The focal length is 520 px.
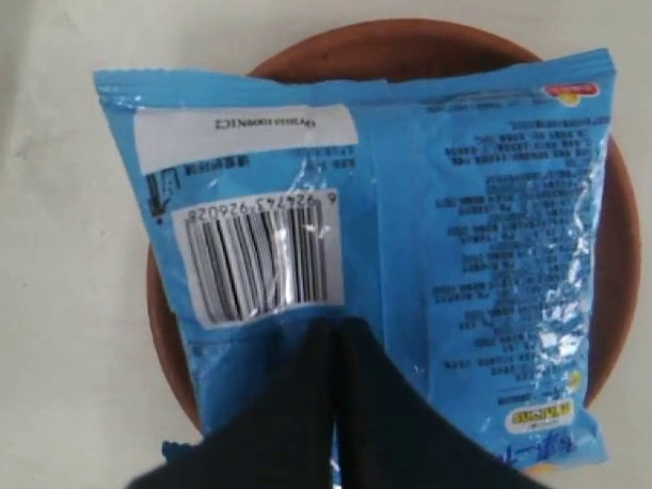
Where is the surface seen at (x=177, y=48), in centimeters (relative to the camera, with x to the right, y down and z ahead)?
(-4.3, -5.7, 15.3)

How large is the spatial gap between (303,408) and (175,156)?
0.058m

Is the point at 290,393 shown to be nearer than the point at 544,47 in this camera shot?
Yes

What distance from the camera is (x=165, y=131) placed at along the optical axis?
0.109 m

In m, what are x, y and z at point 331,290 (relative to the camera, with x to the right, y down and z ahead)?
(0.001, 0.010, 0.119)

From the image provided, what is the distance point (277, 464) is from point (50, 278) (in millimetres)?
128

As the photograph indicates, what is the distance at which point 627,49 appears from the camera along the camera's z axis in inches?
6.63

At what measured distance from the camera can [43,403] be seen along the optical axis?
17.0 centimetres

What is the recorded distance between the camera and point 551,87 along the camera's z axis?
0.122 m

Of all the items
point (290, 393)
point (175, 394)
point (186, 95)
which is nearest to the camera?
point (290, 393)

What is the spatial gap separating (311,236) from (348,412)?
0.133ft

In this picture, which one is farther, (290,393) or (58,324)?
(58,324)

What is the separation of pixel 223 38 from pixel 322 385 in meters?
0.111

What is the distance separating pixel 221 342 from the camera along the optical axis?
0.117 metres

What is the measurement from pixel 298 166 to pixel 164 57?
0.069 metres

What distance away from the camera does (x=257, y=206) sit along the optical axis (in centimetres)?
11.1

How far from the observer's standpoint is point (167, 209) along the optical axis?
0.359 feet

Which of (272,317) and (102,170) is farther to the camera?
(102,170)

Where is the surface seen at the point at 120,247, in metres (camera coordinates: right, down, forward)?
(-0.063, 0.001, 0.162)

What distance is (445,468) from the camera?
2.48 inches

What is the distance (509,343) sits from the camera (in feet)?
0.417

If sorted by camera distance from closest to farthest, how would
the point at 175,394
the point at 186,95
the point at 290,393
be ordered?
the point at 290,393 → the point at 186,95 → the point at 175,394

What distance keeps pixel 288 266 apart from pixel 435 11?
9.7 centimetres
